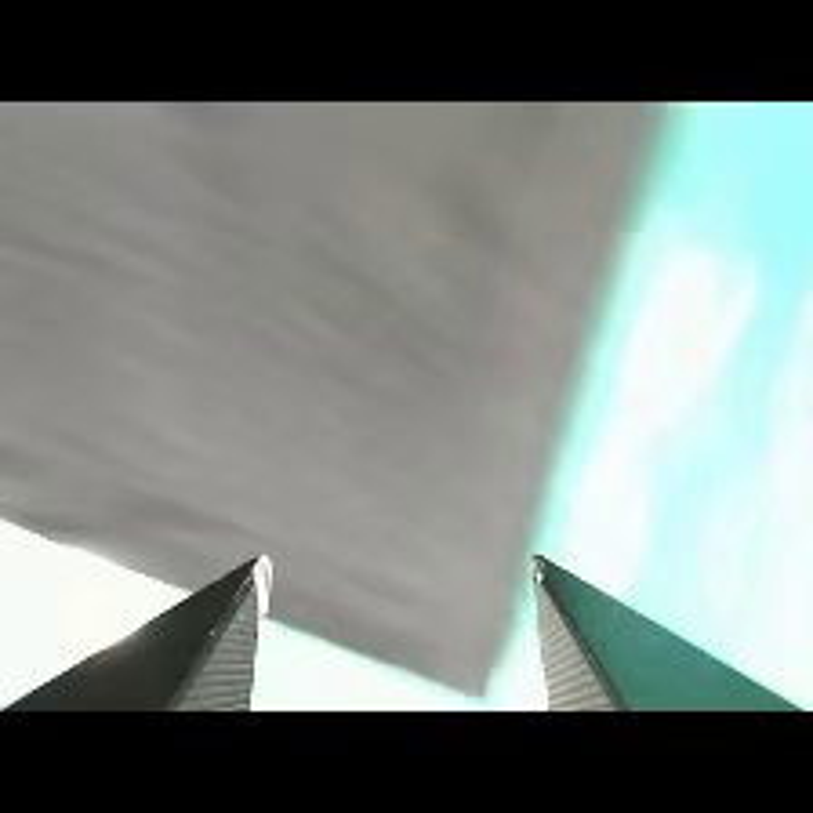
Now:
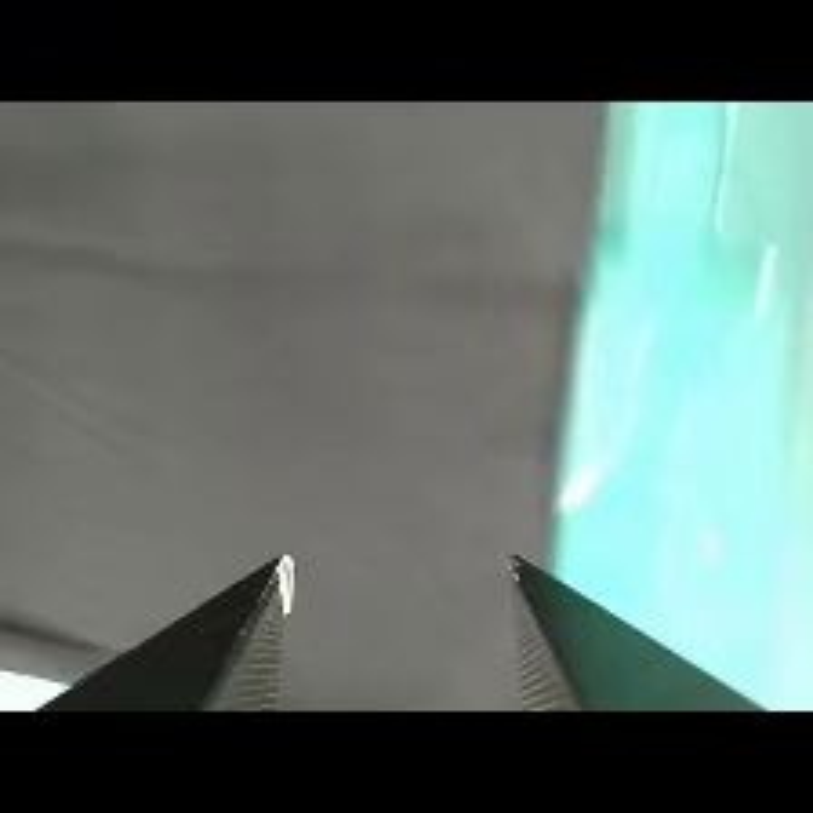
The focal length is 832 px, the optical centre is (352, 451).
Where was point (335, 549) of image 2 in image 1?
[357, 453]
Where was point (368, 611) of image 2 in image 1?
[403, 521]
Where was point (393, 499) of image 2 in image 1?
[416, 390]
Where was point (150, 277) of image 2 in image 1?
[95, 144]
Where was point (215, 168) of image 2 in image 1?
out of view
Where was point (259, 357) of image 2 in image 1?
[235, 231]
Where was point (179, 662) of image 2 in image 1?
on the gripper
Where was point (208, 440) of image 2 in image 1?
[196, 338]
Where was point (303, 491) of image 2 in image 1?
[310, 389]
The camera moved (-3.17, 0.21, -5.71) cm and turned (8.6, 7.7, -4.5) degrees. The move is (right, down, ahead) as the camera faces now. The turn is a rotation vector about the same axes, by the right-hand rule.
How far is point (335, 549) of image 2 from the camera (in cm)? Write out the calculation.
Match in image 1: (357, 453)
Lens distortion: small
With the camera's turn undone = (357, 453) rotated by (-8.6, -7.7, 4.5) degrees = (239, 575)
Parallax in x = 239 − 335 = -96 px
Pixels from centre = 239 − 352 = -113 px
Depth = (focal length × move right − pixels from centre × move ahead) / parallax = (832 × (-3.17) − (-113) × (-5.71)) / (-96) = (-2637.44 − 645.23) / (-96) = -3282.67 / (-96) = 34.2 cm
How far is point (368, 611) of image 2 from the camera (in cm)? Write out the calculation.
Match in image 1: (403, 521)
Lens distortion: small
With the camera's turn undone = (403, 521) rotated by (-8.6, -7.7, 4.5) degrees = (280, 649)
Parallax in x = 280 − 368 = -88 px
Pixels from centre = 280 − 352 = -72 px
Depth = (focal length × move right − pixels from centre × move ahead) / parallax = (832 × (-3.17) − (-72) × (-5.71)) / (-88) = (-2637.44 − 411.12) / (-88) = -3048.56 / (-88) = 34.6 cm
